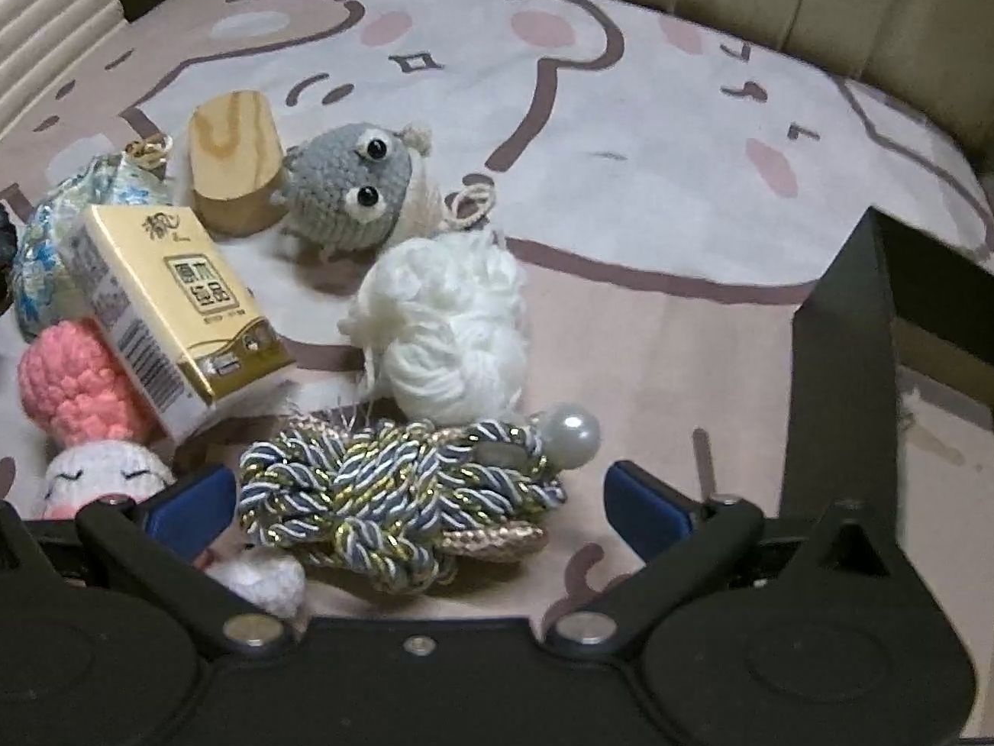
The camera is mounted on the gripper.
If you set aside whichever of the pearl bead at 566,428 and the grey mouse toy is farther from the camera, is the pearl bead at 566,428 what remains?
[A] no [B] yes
B

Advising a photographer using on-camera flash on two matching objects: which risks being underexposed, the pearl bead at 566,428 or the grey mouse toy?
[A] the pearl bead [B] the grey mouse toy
B

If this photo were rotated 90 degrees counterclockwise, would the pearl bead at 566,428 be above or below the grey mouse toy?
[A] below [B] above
B

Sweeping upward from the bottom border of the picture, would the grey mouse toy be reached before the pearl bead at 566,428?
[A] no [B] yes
A

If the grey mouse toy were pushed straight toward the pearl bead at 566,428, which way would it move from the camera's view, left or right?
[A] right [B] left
A

